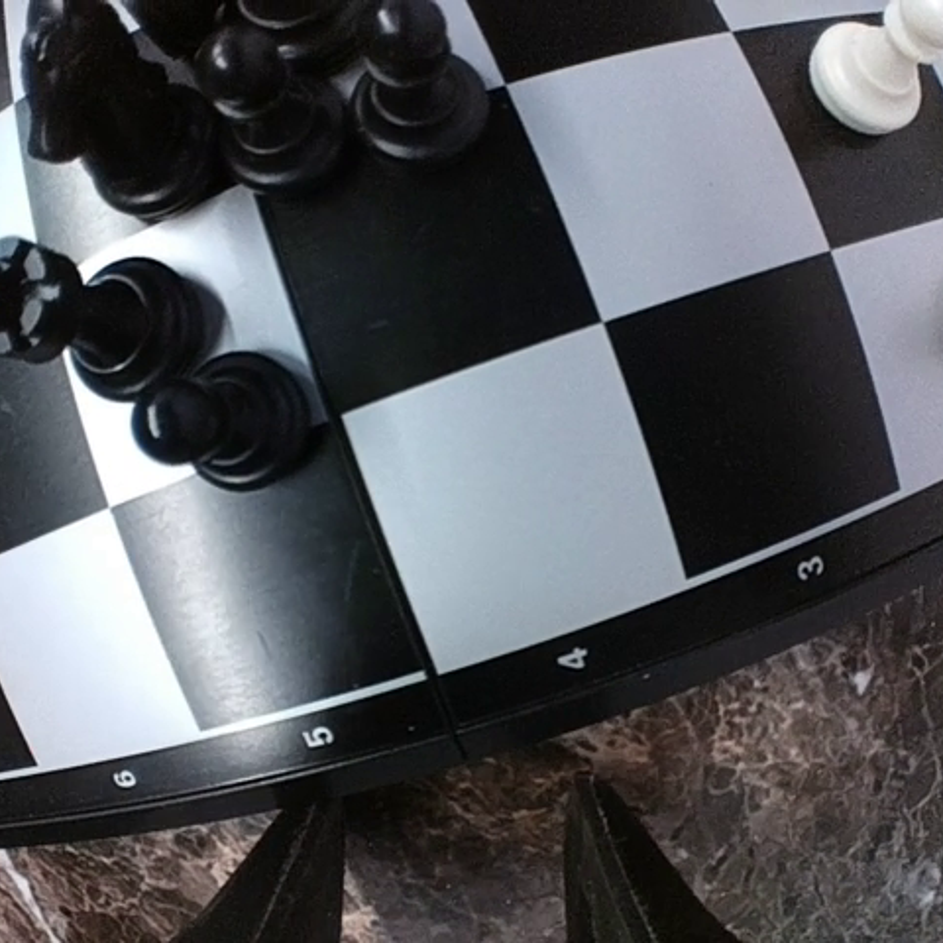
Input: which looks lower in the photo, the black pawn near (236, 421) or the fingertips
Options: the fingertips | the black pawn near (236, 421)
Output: the fingertips
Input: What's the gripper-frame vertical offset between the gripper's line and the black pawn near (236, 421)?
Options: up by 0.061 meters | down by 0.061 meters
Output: up by 0.061 meters
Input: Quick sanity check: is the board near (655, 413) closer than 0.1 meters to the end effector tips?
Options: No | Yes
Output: Yes
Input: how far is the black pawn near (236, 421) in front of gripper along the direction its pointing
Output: 0.005 meters
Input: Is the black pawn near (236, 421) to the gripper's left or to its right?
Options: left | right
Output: left
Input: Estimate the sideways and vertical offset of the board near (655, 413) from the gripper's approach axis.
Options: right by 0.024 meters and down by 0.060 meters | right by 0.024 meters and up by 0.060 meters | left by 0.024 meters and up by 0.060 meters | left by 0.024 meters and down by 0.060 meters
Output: right by 0.024 meters and up by 0.060 meters
